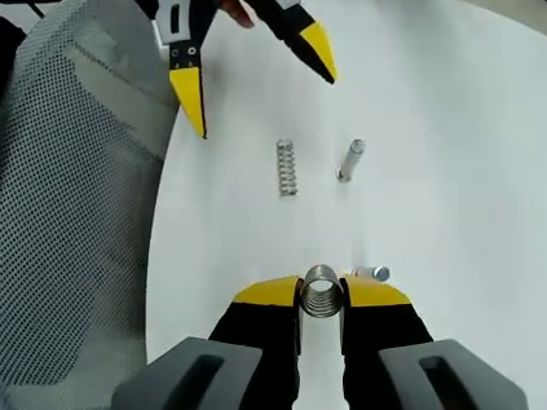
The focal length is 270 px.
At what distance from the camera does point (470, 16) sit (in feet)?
1.091

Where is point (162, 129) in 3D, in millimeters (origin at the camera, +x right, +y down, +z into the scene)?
(-138, -86, 308)

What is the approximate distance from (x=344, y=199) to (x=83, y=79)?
274 mm

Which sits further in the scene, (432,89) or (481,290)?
(432,89)

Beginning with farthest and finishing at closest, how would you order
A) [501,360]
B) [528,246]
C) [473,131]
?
[473,131] > [528,246] > [501,360]

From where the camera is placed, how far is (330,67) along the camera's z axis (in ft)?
0.600

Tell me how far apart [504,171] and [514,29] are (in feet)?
1.404

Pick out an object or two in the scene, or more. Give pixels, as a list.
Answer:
- held spring (323, 292)

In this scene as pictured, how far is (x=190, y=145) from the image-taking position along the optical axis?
0.267m

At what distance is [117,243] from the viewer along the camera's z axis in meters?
0.243

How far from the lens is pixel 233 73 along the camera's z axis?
0.294 metres

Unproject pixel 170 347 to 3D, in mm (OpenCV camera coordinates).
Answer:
(-95, 129, 210)

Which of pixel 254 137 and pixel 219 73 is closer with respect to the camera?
pixel 254 137

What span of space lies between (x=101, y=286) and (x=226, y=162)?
0.584 feet

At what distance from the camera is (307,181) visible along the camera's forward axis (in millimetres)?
250

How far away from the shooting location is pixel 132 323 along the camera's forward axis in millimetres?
242

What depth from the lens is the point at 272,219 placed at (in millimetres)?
241

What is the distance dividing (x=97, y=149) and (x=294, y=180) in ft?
0.639
